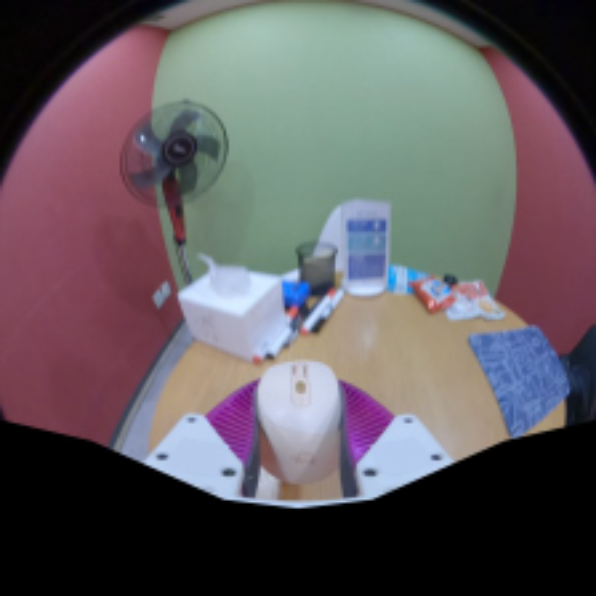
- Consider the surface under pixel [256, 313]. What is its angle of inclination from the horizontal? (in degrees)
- Roughly 86 degrees.
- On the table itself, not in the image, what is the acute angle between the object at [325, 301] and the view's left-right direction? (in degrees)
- Roughly 63 degrees.
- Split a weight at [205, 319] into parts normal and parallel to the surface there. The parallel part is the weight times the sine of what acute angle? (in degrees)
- Roughly 89 degrees.
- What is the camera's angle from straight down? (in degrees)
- Roughly 58 degrees.
